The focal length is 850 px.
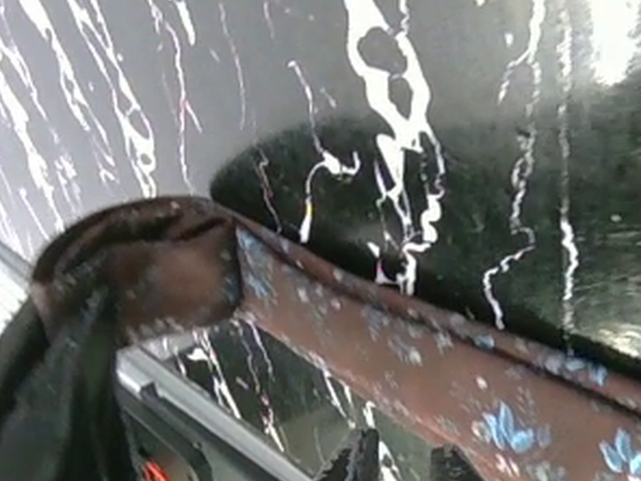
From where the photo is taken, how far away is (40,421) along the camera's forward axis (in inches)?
8.83

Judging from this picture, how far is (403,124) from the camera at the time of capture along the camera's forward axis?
20.3cm

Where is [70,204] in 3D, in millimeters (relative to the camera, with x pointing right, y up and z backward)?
(-125, 17, -447)

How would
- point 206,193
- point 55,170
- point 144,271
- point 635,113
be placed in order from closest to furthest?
point 635,113 → point 144,271 → point 206,193 → point 55,170

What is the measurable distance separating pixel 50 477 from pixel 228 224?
10.9cm

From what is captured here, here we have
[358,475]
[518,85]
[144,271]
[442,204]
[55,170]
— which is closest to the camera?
[358,475]

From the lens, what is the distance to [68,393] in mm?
232

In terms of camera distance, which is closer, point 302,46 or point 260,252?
point 302,46

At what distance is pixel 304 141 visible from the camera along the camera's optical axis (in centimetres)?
24.2

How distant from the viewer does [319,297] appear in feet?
0.851

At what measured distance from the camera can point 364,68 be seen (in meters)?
0.206

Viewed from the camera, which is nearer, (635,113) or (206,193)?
(635,113)

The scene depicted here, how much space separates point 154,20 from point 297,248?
8.5cm

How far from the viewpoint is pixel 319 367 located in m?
0.289

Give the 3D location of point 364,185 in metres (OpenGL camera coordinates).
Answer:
(0.012, 0.014, -0.226)

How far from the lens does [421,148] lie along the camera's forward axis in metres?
0.201

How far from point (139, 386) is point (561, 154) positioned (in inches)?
14.74

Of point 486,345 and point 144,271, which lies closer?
point 486,345

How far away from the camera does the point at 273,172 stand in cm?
26.2

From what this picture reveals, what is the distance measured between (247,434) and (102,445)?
0.160 metres

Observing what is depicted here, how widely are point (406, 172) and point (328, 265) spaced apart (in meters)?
0.055

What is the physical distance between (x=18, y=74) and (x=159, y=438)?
0.658ft

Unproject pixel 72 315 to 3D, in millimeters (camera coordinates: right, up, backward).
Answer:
(-72, -22, -255)
